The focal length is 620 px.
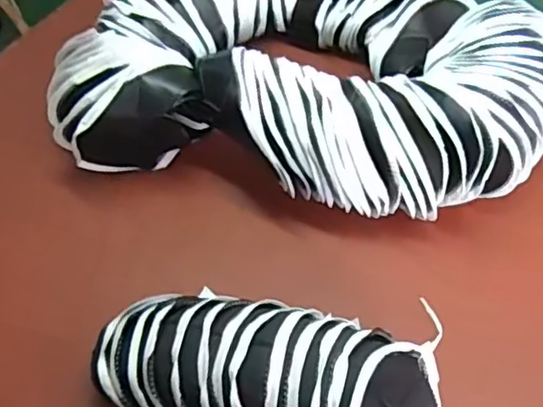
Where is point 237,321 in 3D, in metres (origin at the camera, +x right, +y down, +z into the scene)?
(-0.036, 0.133, 0.691)

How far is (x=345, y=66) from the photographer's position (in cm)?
120.1

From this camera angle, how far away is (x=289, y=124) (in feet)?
2.863

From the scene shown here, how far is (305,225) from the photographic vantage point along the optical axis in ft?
3.025

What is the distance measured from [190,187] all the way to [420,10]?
48.2 cm

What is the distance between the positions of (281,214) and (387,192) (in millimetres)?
164

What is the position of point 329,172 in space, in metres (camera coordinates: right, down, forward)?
(0.086, -0.044, 0.880)

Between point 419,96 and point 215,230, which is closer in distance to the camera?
point 419,96

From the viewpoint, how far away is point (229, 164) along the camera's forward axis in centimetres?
97.0

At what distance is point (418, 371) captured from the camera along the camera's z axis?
2.305 ft

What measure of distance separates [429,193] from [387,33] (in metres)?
0.320

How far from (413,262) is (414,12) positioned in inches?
17.05

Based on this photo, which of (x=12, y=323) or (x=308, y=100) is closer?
(x=308, y=100)

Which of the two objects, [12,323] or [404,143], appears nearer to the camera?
[404,143]

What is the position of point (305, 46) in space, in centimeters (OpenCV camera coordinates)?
(7.1, -29.5, 118.8)

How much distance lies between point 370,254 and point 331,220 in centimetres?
7.9

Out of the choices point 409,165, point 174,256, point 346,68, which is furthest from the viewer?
point 346,68

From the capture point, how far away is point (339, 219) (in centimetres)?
91.9

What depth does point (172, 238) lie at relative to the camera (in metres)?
1.045

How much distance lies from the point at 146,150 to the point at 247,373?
0.448 meters

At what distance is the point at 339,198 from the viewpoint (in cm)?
90.2

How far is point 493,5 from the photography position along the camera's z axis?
39.95 inches

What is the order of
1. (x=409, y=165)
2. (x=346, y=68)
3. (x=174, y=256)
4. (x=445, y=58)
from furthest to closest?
(x=346, y=68), (x=174, y=256), (x=445, y=58), (x=409, y=165)
